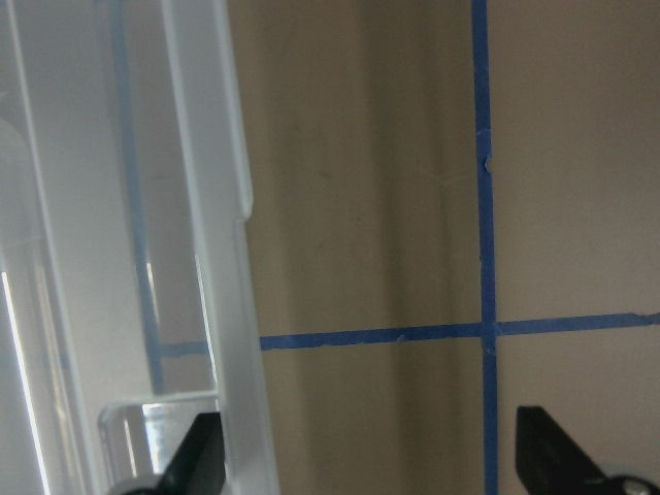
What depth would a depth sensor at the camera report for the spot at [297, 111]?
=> 32 cm
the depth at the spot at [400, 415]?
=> 34 cm
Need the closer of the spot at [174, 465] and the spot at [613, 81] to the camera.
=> the spot at [174, 465]
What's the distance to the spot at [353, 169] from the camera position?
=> 32 cm
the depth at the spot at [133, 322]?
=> 33 cm
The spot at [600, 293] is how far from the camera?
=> 33 cm
